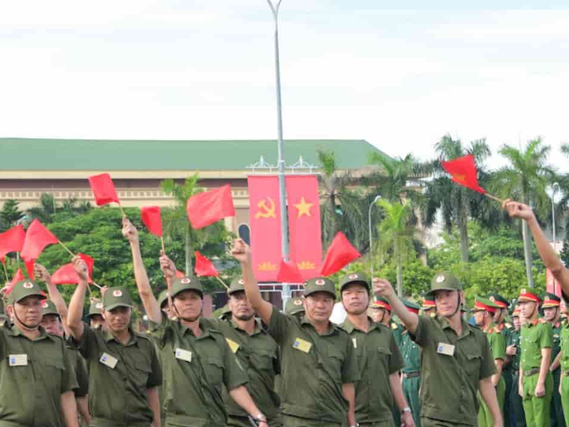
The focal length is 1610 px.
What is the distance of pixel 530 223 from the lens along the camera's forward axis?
7.74 m

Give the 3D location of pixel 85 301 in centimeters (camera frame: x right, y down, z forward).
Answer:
(-135, 59, 1083)

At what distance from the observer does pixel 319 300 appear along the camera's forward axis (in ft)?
32.9

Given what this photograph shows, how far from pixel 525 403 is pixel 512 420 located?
1190 millimetres

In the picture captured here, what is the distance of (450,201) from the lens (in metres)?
78.7

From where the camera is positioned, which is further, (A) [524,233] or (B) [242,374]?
(A) [524,233]

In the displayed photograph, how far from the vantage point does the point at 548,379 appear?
17.7 metres

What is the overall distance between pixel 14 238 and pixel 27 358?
1.83 meters

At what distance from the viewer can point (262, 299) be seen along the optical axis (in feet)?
32.4

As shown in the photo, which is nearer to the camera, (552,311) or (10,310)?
(10,310)

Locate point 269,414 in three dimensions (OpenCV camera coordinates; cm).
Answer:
(-10, 138, 1104)

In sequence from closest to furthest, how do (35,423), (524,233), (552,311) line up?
(35,423) → (552,311) → (524,233)

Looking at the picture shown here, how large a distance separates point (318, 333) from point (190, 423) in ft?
3.25

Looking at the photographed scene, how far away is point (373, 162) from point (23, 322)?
232 ft

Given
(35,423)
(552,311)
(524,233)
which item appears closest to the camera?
(35,423)

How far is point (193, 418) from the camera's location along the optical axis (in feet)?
32.3

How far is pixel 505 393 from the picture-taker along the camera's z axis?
762 inches

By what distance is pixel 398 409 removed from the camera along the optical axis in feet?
44.2

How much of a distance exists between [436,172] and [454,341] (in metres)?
68.2

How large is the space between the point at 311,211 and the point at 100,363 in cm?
1549

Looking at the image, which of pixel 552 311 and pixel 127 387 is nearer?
pixel 127 387

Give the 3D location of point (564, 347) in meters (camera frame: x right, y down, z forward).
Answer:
(2.96, 1.42, 17.21)

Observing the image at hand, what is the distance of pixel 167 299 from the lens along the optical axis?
10599 mm
